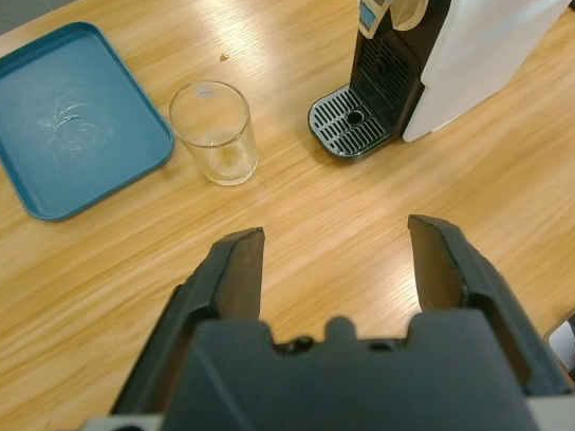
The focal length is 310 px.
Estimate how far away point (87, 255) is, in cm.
32.5
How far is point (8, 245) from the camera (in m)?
0.320
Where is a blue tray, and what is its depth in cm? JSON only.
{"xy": [75, 130], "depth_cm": 35.7}
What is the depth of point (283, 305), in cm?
33.0
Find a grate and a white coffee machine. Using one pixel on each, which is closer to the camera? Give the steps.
Grate: at (342, 123), depth ≈ 36.4 cm
White coffee machine: at (442, 43), depth ≈ 24.2 cm
Depths: 24.2 < 36.4
Answer: white coffee machine
